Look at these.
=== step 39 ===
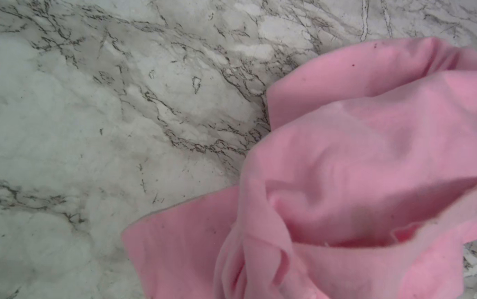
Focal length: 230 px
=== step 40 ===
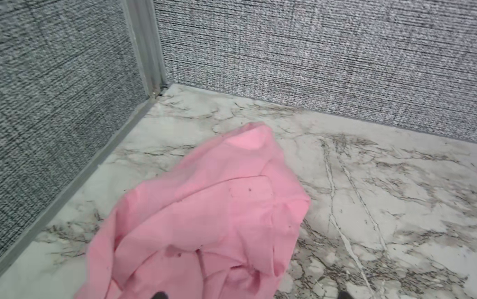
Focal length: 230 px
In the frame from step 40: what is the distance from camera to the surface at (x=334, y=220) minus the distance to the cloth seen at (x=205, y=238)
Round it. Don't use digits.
seven centimetres
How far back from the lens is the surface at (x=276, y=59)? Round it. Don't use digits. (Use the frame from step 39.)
twenty-four centimetres
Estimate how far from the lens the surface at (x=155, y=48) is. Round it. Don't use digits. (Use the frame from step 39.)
twenty-two centimetres
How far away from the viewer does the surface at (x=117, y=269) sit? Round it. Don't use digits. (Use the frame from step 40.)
twenty centimetres
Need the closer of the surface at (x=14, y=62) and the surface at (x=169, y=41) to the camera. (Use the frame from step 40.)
the surface at (x=14, y=62)
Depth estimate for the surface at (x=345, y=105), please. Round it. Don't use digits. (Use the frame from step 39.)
fourteen centimetres
